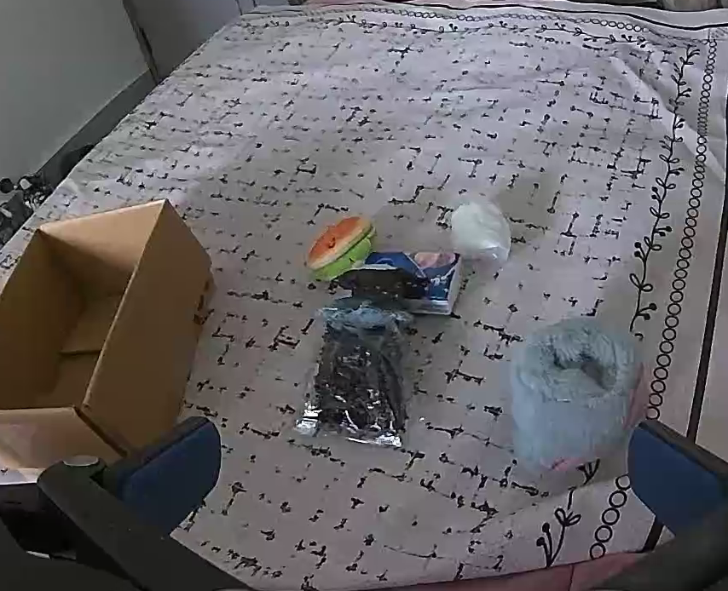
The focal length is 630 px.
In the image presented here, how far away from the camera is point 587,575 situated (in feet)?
1.033

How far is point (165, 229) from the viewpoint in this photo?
0.466 m

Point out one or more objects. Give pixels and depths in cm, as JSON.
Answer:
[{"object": "small white pouch", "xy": [480, 232], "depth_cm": 45.6}, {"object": "fluffy light blue roll", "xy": [574, 389], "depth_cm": 32.6}, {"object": "blue packet", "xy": [407, 283], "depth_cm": 41.6}]

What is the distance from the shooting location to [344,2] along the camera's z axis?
0.892m

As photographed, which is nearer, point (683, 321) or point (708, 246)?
point (683, 321)

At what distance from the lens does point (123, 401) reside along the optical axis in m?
0.390

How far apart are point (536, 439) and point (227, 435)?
212mm

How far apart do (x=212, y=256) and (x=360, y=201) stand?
14.4cm

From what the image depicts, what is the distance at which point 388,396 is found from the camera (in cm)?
39.2

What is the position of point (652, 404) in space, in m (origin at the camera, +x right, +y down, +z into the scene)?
(0.181, 0.070, 0.370)

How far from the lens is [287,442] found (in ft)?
1.345

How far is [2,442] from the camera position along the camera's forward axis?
401mm

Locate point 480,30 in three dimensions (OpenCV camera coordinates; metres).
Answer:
(0.141, -0.330, 0.734)

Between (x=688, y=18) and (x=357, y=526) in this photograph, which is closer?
(x=357, y=526)

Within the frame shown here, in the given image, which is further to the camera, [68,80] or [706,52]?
[68,80]

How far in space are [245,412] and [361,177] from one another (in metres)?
0.249

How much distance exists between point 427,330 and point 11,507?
0.380 meters

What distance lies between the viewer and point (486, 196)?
1.703ft
